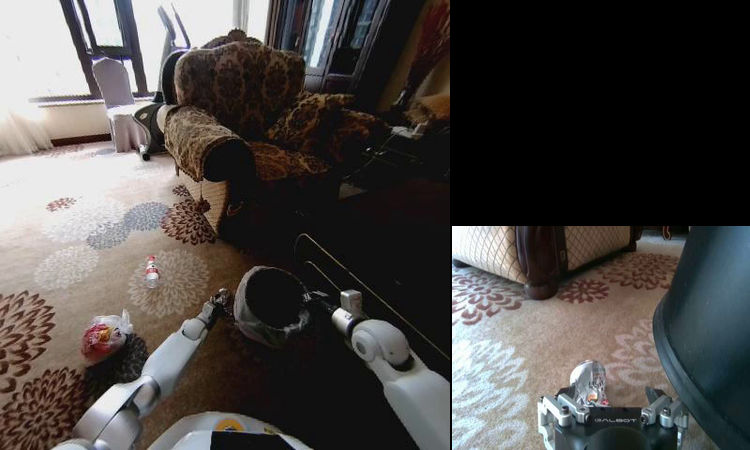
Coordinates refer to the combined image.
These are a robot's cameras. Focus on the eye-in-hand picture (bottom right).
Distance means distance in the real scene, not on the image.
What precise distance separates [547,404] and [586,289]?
1.679 feet

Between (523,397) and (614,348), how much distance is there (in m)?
0.198

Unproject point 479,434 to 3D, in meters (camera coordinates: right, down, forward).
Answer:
(-0.181, 0.104, 0.222)

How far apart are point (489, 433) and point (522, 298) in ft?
1.412

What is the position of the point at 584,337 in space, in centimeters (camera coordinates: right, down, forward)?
(-4.8, -0.4, 38.5)

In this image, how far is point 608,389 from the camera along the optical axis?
27.2 cm

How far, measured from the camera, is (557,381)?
0.947ft

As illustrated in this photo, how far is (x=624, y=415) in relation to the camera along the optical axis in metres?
0.128

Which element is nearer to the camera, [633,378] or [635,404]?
[635,404]

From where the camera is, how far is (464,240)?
595mm

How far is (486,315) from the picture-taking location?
1.559 ft

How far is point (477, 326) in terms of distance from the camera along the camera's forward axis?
1.415ft

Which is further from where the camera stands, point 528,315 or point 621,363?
point 528,315

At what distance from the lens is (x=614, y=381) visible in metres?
0.285

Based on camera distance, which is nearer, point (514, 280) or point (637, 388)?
point (637, 388)

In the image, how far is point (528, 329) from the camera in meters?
0.417

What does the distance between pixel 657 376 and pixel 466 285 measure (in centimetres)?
83.3

